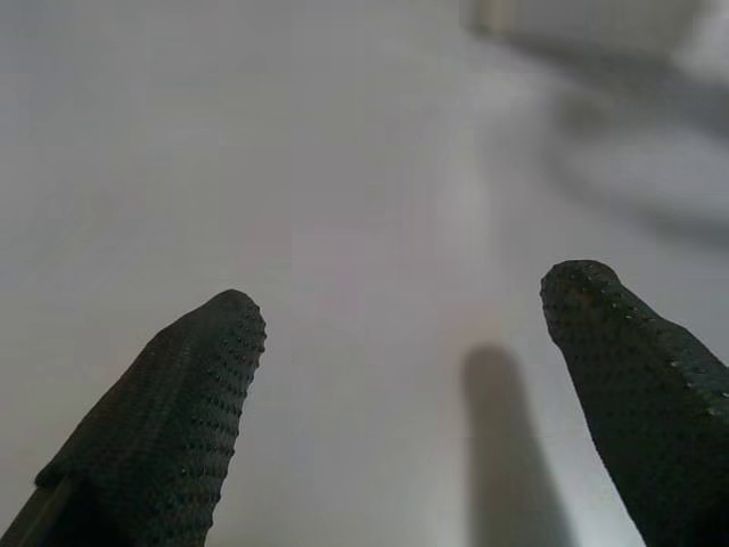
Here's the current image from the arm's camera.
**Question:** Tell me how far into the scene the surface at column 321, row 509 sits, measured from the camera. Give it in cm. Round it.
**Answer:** 10 cm

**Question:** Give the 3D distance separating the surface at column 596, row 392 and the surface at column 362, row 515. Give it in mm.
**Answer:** 56 mm

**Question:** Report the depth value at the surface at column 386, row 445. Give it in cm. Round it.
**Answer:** 11 cm

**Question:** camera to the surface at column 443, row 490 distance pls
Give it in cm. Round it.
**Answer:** 10 cm

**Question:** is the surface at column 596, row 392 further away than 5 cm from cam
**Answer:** Yes

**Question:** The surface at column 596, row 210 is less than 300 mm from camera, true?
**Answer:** Yes

